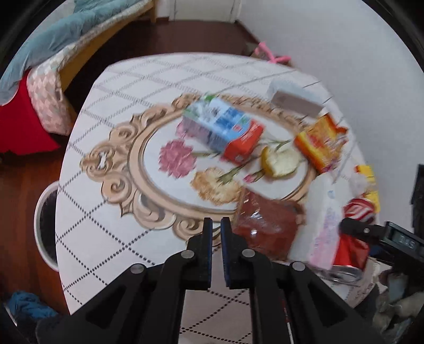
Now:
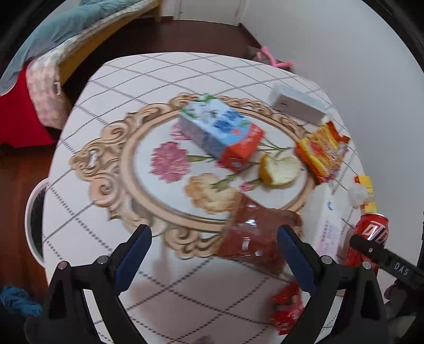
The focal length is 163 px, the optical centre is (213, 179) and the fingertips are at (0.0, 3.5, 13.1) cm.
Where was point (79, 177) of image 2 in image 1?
[90, 178]
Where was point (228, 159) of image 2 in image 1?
[231, 154]
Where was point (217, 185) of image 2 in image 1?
[222, 178]
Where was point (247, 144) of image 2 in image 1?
[248, 139]
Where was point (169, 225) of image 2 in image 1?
[179, 217]
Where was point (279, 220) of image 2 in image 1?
[282, 211]
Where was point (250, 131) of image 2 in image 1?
[250, 126]
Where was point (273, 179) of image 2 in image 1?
[274, 170]
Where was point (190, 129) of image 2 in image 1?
[193, 128]
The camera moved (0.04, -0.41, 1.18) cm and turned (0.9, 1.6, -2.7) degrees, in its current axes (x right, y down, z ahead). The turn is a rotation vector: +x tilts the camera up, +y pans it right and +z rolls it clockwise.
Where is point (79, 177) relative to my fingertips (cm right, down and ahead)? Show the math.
Match in image 1: (90, 178)
Lens distortion: too large to triangulate
Depth by eye ≈ 14.2 cm
Right of the camera ≈ -15.6 cm
Down from the camera ≈ -0.2 cm
Offset = (right, down, depth) - fingertips = (-15.6, -0.2, 14.2) - (0.0, 3.5, 13.1) = (-15.6, -3.7, 1.1) cm
If I closed now, would that point be between the fingertips? no
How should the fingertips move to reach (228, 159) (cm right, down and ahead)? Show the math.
Match in image 1: (231, 154)
Lens distortion: small
Without the rotation = (231, 154) rotated by (-0.9, -1.6, 2.7) degrees = (227, 157)
Parallax in y = 157 - 159 = -2 px, too small to triangulate
Depth by eye ≈ 16.7 cm
Right of the camera = (x - centre x) · depth / focal length = (228 - 213) · 16.7 / 163 = 1.5 cm
Down from the camera = (y - centre y) · depth / focal length = (159 - 179) · 16.7 / 163 = -2.0 cm
Offset = (right, down, depth) - fingertips = (1.5, -2.0, 16.7) - (0.0, 3.5, 13.1) = (1.5, -5.5, 3.6) cm
If I closed now, would that point be between the fingertips? no
